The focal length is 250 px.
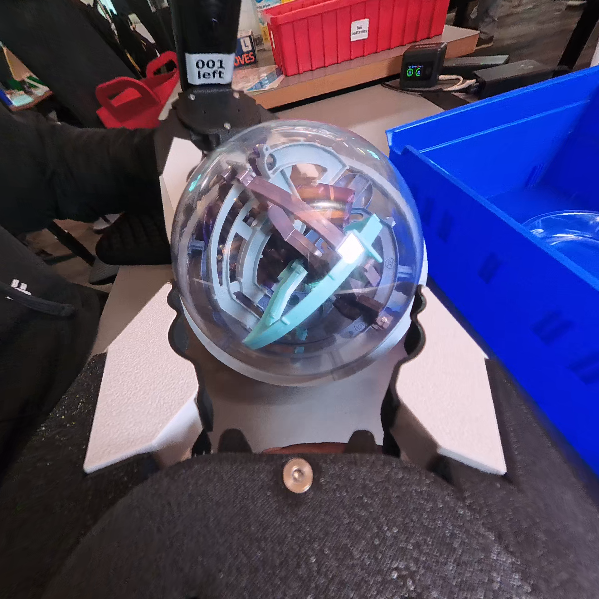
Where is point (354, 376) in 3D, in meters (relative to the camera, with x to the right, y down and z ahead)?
(0.044, 0.061, 0.199)

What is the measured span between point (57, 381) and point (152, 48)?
4.655m

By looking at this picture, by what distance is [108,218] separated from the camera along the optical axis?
1895mm

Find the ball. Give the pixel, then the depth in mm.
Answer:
(291,252), 109 mm

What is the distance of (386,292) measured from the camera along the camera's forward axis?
116 millimetres

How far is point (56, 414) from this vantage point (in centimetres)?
6.4

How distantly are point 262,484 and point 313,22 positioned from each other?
31.76 inches

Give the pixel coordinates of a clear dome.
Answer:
(567, 233)

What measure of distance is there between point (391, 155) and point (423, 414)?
9.10 inches

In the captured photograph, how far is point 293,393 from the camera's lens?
0.199 meters

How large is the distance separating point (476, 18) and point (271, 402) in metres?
4.496

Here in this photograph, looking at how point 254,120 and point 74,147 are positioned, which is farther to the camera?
point 74,147

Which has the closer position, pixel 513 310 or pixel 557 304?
pixel 557 304

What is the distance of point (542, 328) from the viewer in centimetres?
13.7

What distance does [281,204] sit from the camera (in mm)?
107

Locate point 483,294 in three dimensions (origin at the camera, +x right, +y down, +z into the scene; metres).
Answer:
(0.128, -0.003, 0.174)

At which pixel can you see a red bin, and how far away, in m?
[340,32], 0.563 m

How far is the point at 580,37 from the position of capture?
4.913ft

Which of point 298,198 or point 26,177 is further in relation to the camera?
point 26,177

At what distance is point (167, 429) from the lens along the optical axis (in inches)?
2.40
